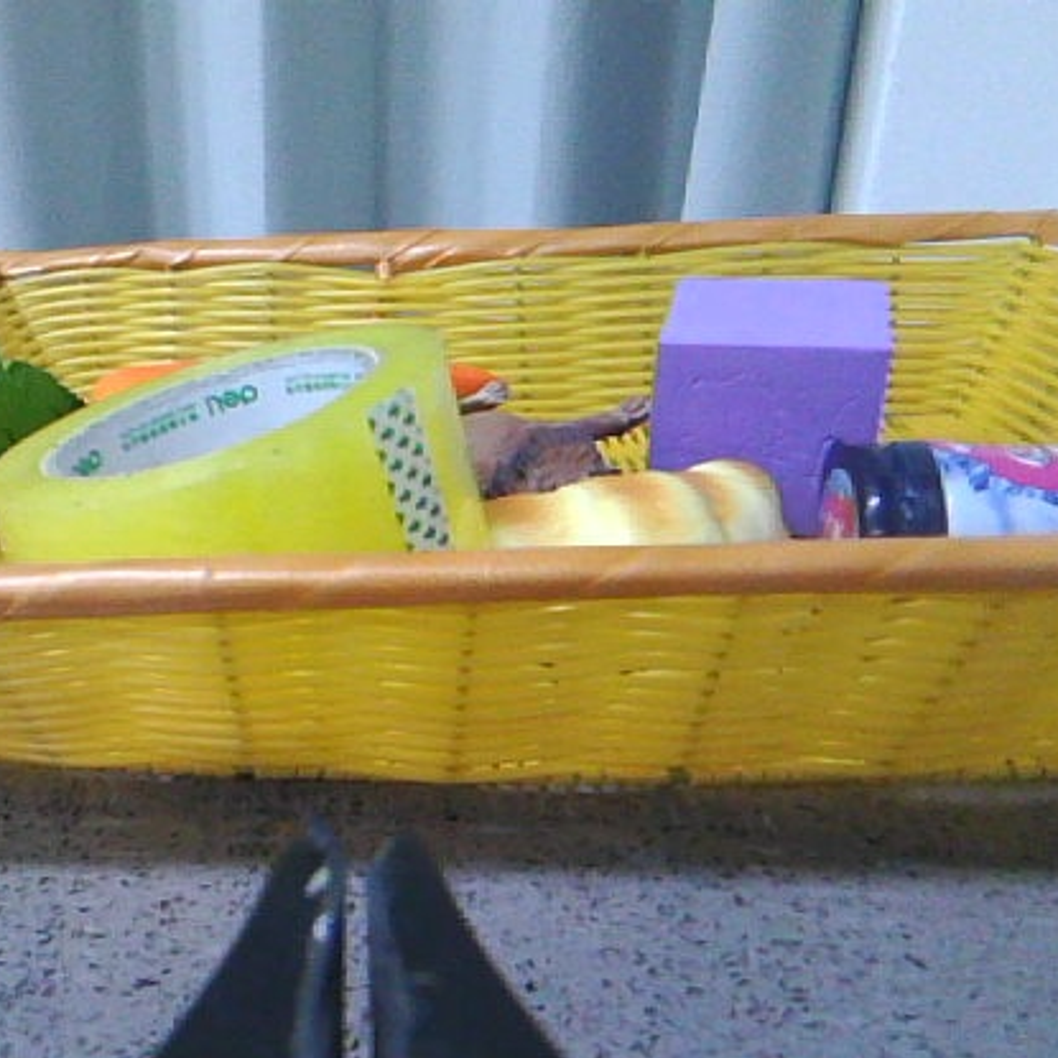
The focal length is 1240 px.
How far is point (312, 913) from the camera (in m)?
0.095
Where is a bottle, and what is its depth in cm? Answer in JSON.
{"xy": [998, 488], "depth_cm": 28.1}
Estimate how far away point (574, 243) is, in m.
0.457
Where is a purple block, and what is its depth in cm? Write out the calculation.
Pixel: (768, 370)
Endpoints: (657, 386), (885, 411)
Apparent size = √((885 - 657)² + (411 - 386)²) = 229 px
Actual size ≈ 6.1 cm
Depth = focal length × actual size / apparent size = 1240 × 6.1 / 229 = 33.0 cm
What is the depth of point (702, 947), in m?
0.227
